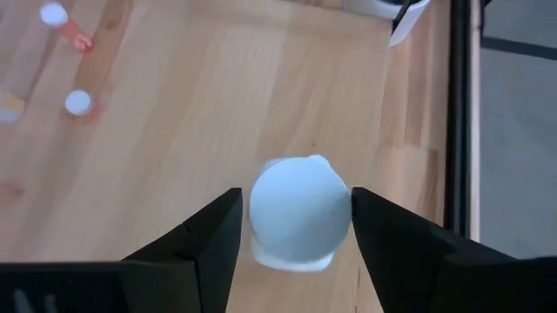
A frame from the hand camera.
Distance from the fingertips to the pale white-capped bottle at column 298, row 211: 0.7 centimeters.
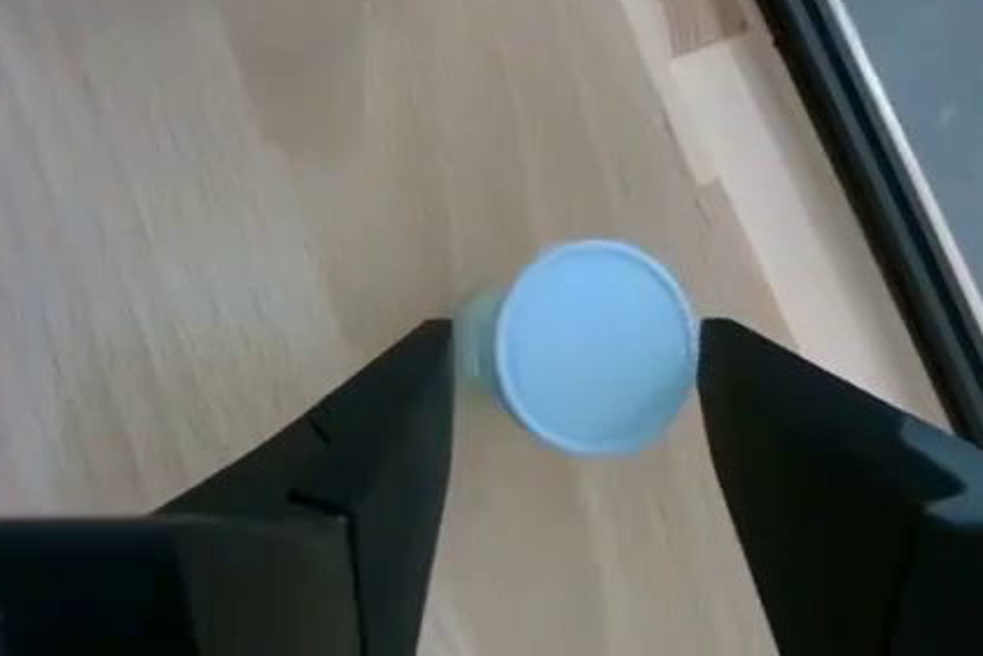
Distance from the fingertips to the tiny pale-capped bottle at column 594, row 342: 1.2 centimeters.
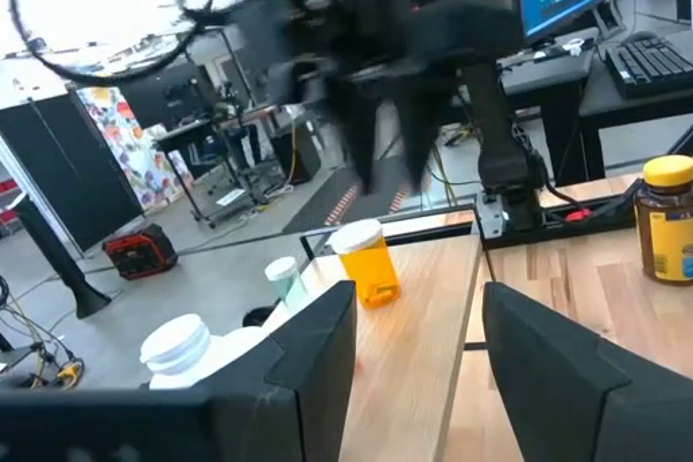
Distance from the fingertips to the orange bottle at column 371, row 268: 25.7 centimeters.
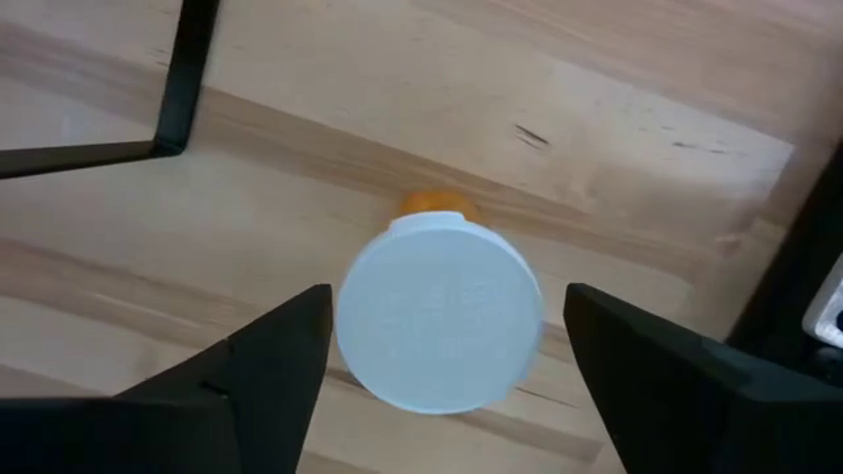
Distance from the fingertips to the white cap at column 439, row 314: 2.1 centimeters.
